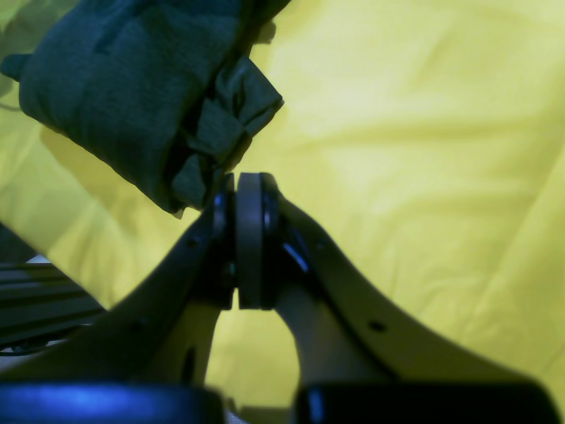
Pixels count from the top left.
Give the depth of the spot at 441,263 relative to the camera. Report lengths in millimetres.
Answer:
215
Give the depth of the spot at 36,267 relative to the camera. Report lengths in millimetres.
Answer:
358
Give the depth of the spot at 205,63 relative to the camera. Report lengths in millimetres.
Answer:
215
